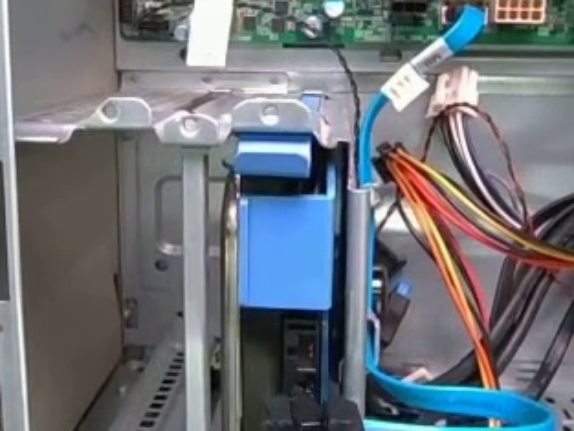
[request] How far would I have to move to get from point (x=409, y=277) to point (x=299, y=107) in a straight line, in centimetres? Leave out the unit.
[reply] 18.3
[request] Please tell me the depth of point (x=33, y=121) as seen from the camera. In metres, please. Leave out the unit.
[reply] 0.171
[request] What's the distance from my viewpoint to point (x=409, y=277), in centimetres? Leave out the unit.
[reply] 32.4
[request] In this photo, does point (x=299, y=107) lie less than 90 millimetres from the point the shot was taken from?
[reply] No
